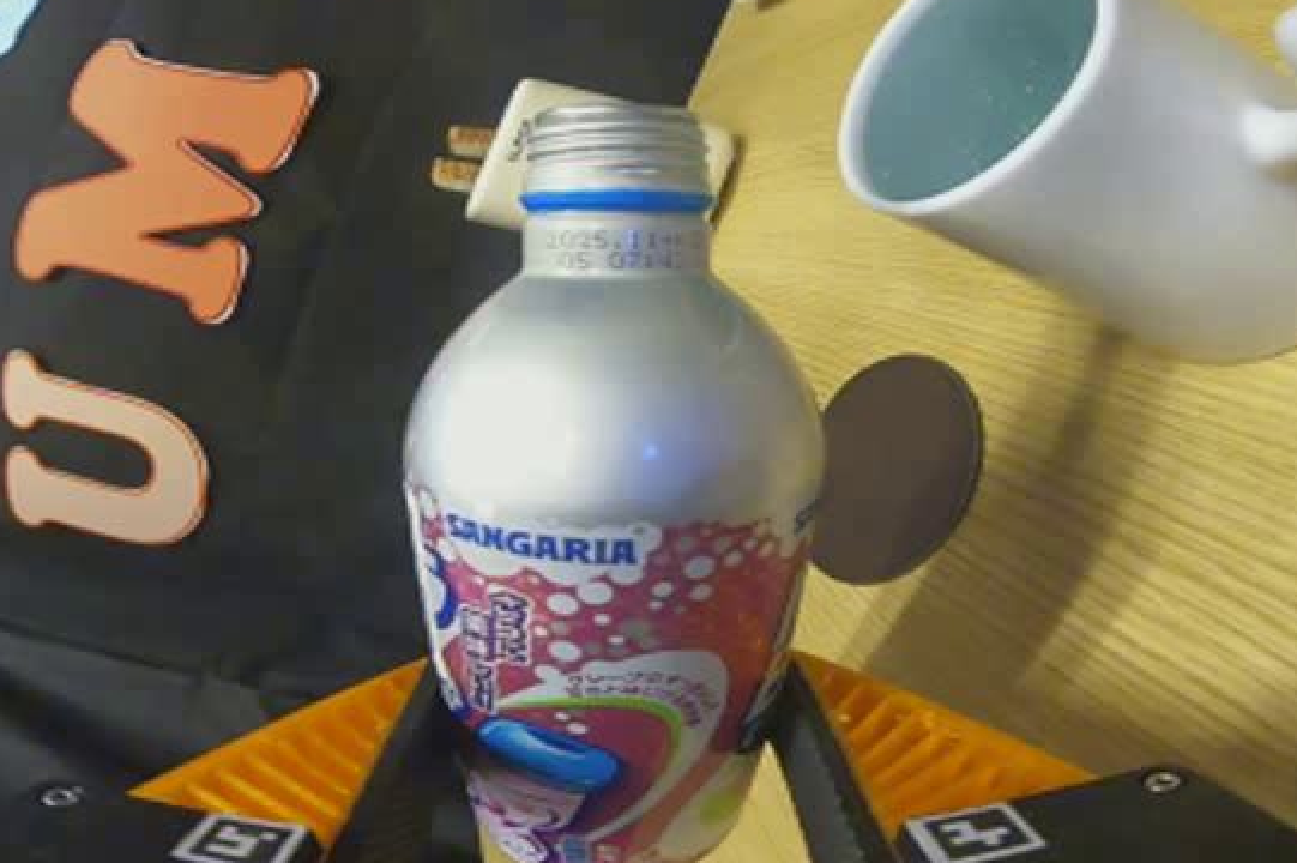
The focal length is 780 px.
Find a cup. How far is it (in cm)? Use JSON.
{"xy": [1094, 137], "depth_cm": 7.6}
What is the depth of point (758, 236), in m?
0.35
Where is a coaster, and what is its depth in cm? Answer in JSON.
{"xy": [897, 468], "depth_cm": 20.2}
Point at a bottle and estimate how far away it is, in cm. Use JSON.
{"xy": [614, 509], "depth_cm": 9.3}
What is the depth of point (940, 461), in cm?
18.6
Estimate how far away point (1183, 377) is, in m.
0.12
